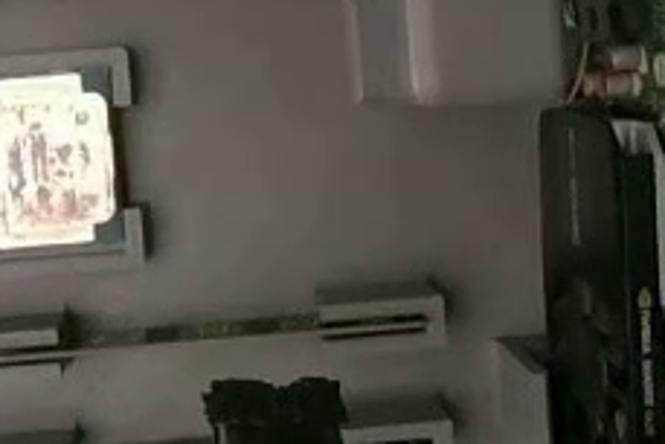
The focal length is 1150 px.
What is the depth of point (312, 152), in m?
0.344
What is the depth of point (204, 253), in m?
0.345
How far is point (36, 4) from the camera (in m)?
0.344
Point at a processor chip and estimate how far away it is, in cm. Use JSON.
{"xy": [39, 132], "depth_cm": 33.1}
